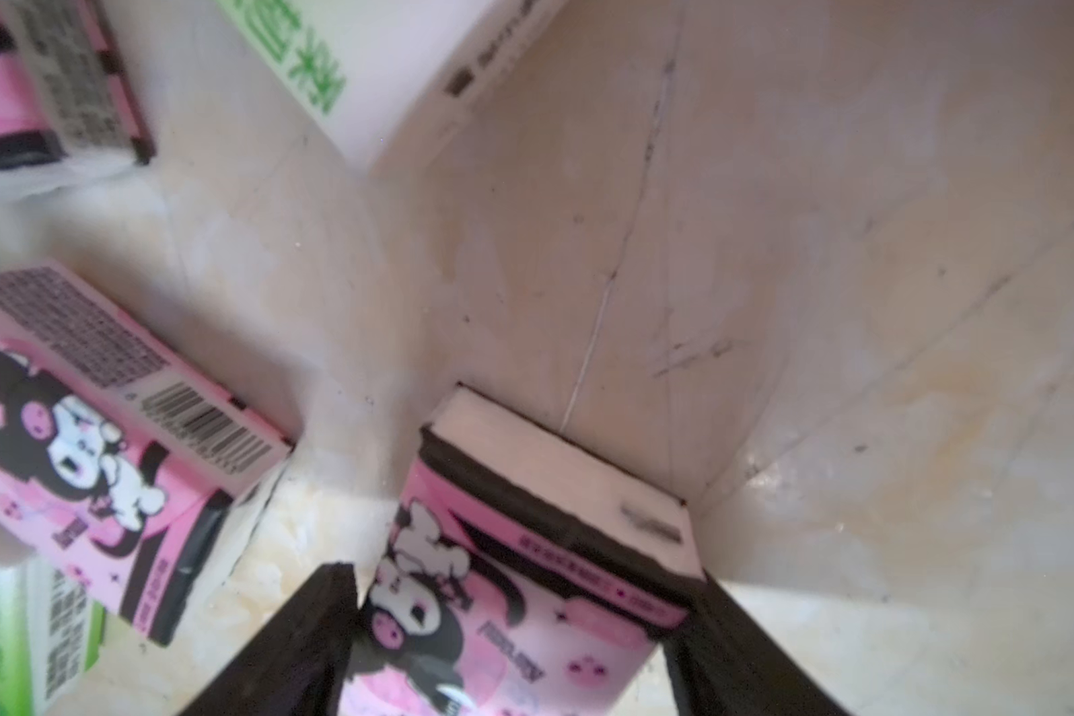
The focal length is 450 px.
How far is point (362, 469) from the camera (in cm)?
11.2
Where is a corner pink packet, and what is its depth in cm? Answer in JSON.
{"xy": [81, 433], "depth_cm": 9.1}
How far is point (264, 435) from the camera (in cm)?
10.5
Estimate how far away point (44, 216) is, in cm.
10.9
